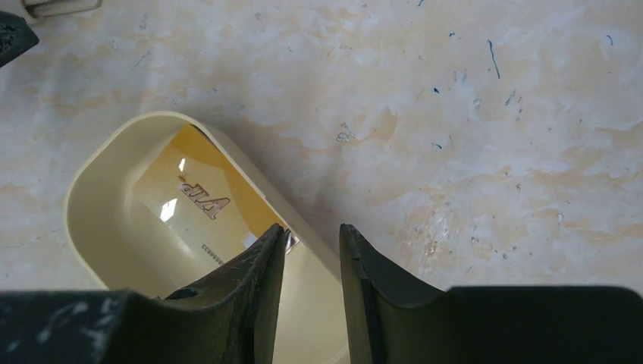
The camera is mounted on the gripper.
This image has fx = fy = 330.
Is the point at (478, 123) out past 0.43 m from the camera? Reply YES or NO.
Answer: NO
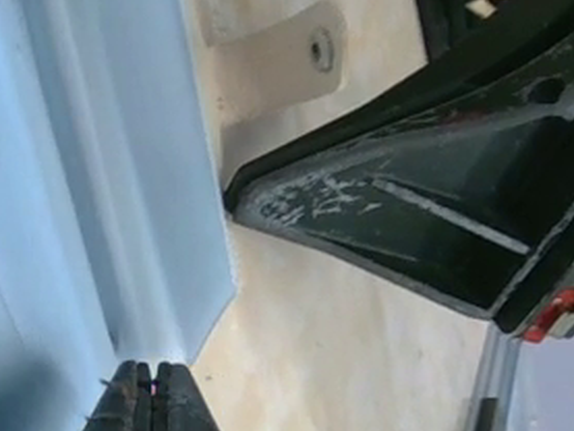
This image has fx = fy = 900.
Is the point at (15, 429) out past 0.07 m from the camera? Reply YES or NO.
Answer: YES
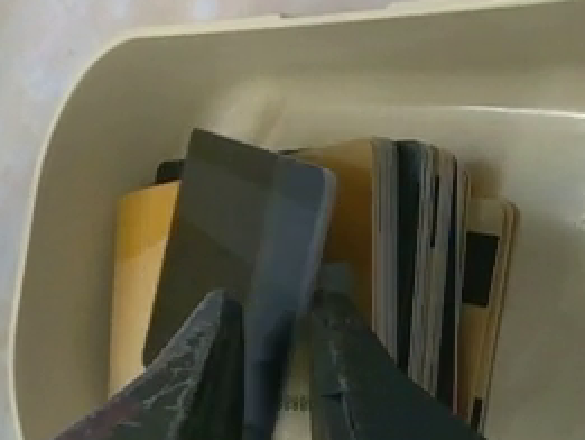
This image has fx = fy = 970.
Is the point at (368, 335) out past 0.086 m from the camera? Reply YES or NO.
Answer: YES
